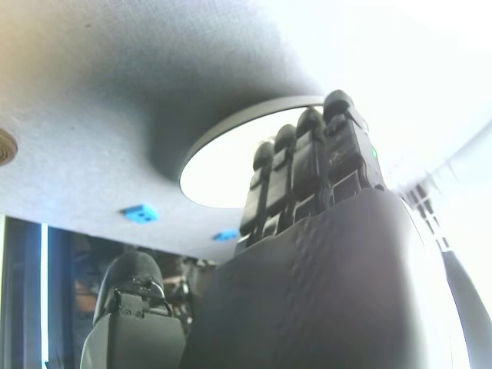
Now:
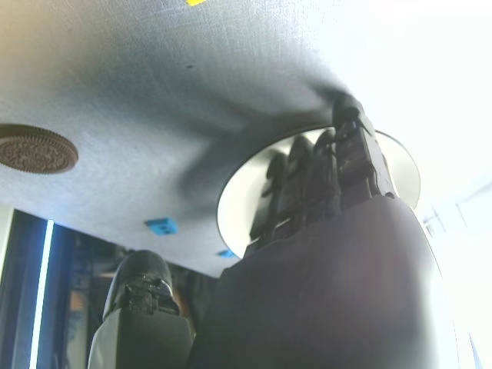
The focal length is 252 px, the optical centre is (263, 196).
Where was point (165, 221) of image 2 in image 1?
[141, 207]
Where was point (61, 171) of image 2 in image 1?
[3, 163]
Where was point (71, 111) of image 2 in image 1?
out of view
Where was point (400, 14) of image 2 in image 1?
out of view
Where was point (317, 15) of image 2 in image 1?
out of view
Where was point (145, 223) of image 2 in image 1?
[121, 212]
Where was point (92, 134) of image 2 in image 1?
[21, 118]
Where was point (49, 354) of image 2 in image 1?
[61, 352]
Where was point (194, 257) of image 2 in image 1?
[189, 243]
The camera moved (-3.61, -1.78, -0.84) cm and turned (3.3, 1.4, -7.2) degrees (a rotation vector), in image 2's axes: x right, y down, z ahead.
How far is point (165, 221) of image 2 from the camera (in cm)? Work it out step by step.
Match in image 1: (141, 207)
Lens distortion: small
Corrected for the turn = (141, 207) rotated by (-3.3, -1.4, 7.2) degrees = (132, 206)
Disparity in x = 132 - 165 = -33 px
Pixels from centre = 132 - 263 = -131 px
Depth = (focal length * move right - pixels from centre * move ahead) / disparity = (252 * (-3.61) - (-131) * (-0.84)) / (-33) = (-909.72 - 110.04) / (-33) = -1019.76 / (-33) = 30.9 cm
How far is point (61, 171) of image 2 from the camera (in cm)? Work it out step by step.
Match in image 1: (3, 163)
Lens distortion: too large to triangulate
Estimated depth: about 17.0 cm
